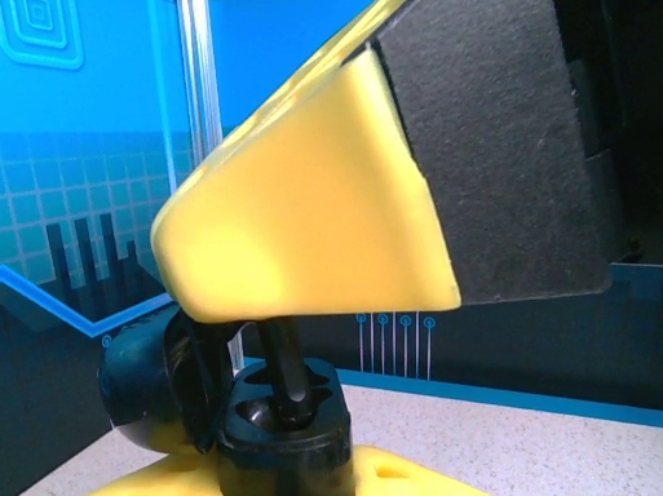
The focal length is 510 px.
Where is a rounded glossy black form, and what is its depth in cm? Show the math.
Position in the image: (287, 478)
Edges: (220, 481), (352, 473)
Apparent size = sqrt((352 - 220)**2 + (481 - 473)**2) = 132 px
Physical size ~ 1.8 cm
Distance from the camera = focal length * physical size / apparent size = 510 * 1.8 / 132 = 7.0 cm
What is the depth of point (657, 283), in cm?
62.9
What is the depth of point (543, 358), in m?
0.715
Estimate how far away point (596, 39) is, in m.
0.080
